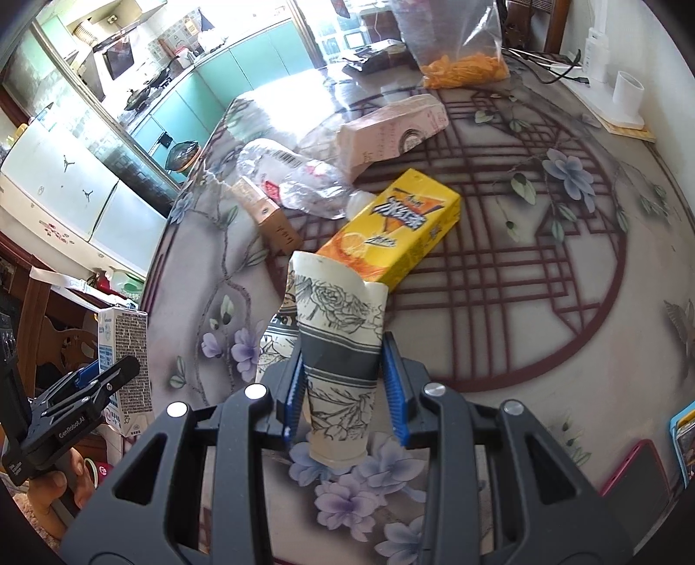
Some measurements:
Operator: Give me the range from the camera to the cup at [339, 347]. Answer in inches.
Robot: 4.0in or so.
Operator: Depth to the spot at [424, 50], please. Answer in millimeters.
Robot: Its depth is about 290mm.
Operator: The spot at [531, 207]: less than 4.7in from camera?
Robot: no
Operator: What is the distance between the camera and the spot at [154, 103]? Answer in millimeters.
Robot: That's 1420mm.
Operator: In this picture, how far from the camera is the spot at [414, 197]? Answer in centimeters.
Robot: About 20.9cm.
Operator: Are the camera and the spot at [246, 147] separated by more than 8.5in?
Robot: yes
